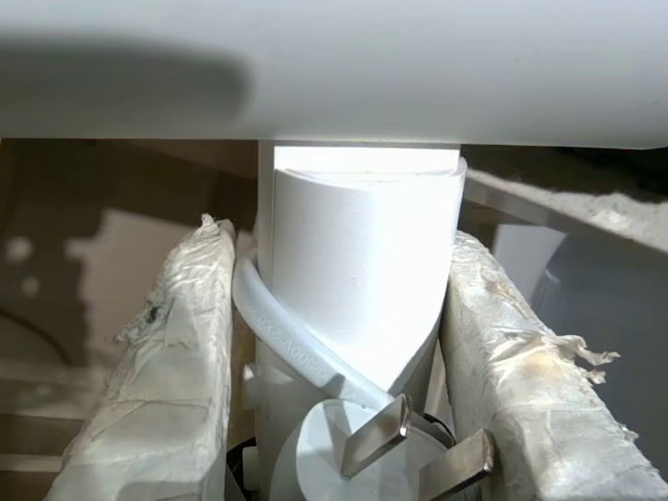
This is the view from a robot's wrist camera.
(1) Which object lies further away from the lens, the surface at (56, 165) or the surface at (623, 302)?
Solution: the surface at (623, 302)
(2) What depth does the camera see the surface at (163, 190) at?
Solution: 72.5 cm
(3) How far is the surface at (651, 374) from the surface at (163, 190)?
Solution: 84.7 cm
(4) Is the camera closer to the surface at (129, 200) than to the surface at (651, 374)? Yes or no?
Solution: yes
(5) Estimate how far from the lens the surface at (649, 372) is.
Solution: 102.4 cm
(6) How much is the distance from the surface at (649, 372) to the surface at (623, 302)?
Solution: 12.2 cm
